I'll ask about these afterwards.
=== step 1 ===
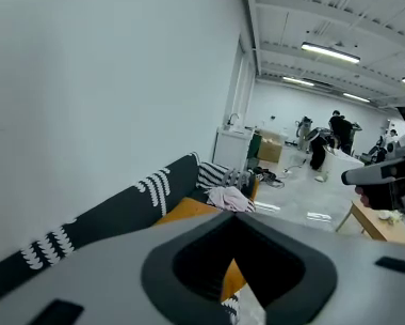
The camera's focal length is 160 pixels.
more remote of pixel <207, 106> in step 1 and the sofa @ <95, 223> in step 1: pixel <207, 106> in step 1
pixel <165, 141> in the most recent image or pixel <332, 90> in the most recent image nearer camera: pixel <165, 141> in the most recent image
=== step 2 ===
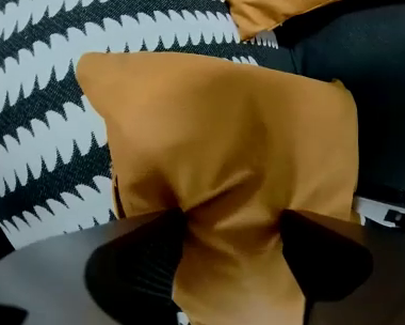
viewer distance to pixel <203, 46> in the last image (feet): 0.5
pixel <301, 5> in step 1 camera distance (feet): 4.0
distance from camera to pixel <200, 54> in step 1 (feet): 3.7
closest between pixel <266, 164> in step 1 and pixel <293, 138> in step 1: pixel <266, 164> in step 1
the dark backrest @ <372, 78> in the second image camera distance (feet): 0.6
